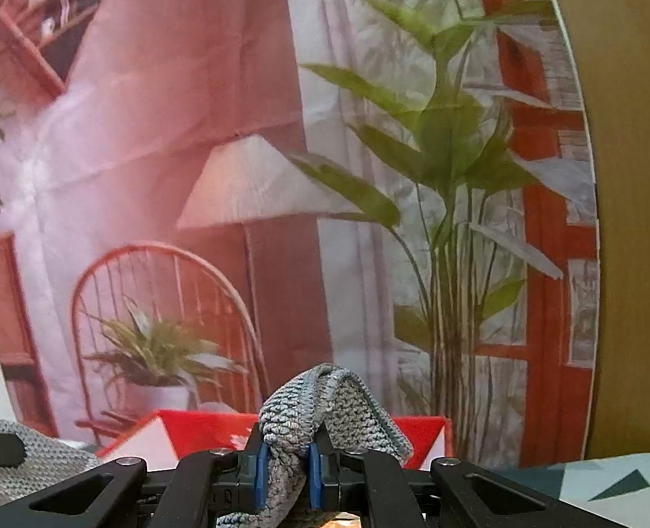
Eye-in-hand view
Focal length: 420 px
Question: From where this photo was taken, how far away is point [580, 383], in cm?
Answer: About 50.3cm.

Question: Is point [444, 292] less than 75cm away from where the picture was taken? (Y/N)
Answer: Y

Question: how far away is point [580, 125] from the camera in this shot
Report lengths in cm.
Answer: Somewhere near 47.1cm.

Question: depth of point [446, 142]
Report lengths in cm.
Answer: I'd say 52.6cm.

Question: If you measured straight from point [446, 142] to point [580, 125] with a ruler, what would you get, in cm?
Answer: They're about 19.2cm apart.

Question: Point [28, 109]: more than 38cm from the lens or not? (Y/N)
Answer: Y

